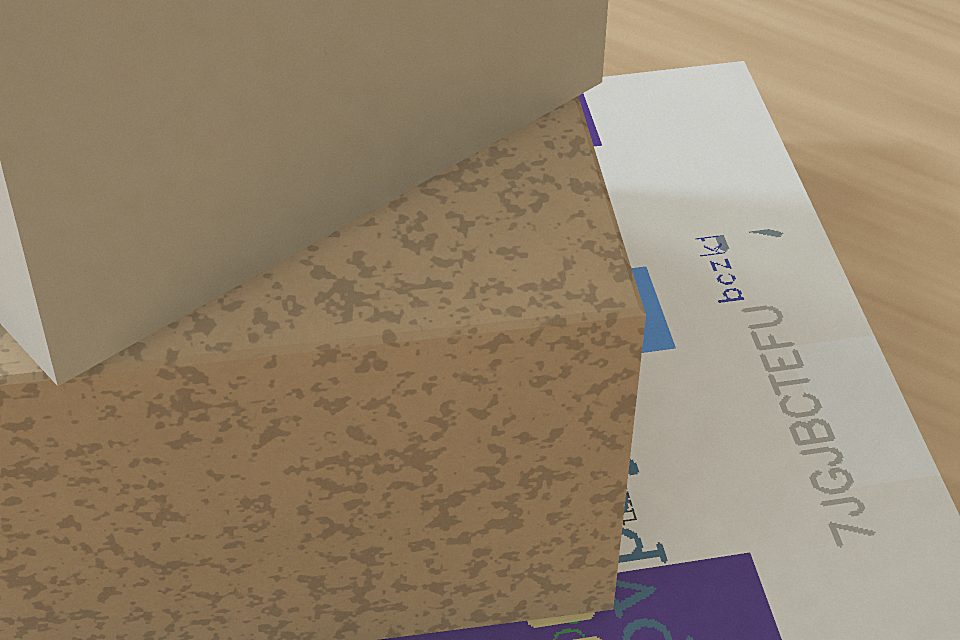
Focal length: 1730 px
depth from camera for point (897, 274)
Give it in millimeters.

Its depth is about 331 millimetres.

How far does the camera sit from point (400, 637) in millimeters?

It's roughly 251 millimetres from the lens.

Which is nearer to us in this shot, point (542, 592) or point (383, 355)?

Point (383, 355) is closer.

At what distance from the camera does point (547, 64) appear in millimeters?

It's 226 millimetres away.

Not the pixel distance, the real one: how far is point (365, 500) from point (23, 539) in millimeters?

Straight line: 44 millimetres.

Compute the depth of point (365, 500) in camera coordinates. Give it in millimeters.

Approximately 226 millimetres.

Is point (23, 539) at less than 400 millimetres from the camera? True or false?

True

How far do you reckon point (542, 592) is from point (383, 355) in millimeters?

58 millimetres

